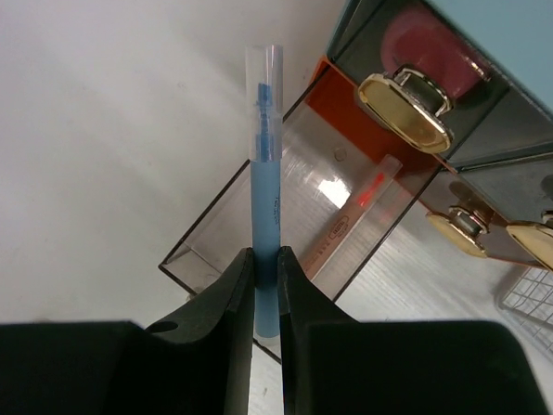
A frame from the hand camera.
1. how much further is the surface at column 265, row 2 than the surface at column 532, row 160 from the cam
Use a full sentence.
Along the optical axis, the surface at column 265, row 2 is offset behind the surface at column 532, row 160 by 0.117 m.
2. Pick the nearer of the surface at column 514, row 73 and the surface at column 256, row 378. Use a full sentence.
Comparing the surface at column 514, row 73 and the surface at column 256, row 378, the smaller distance from the camera belongs to the surface at column 514, row 73.
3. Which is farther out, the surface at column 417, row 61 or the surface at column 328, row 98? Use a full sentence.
From the camera's viewpoint, the farther of the surface at column 417, row 61 and the surface at column 328, row 98 is the surface at column 328, row 98.
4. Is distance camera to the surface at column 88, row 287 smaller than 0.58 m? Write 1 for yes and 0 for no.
1
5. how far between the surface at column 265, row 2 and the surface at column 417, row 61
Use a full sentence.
The distance of the surface at column 265, row 2 from the surface at column 417, row 61 is about 0.156 m.
